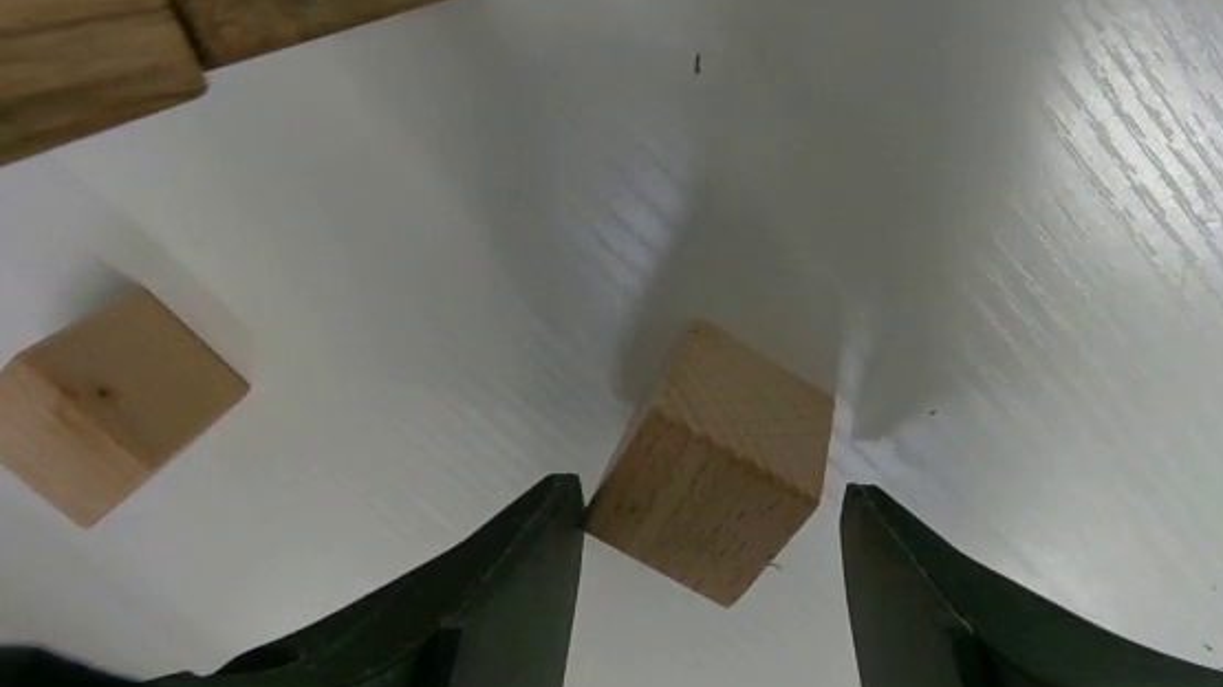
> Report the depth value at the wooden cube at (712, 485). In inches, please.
Maybe 5.2 inches.
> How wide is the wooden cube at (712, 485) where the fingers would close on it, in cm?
3.0 centimeters, roughly.
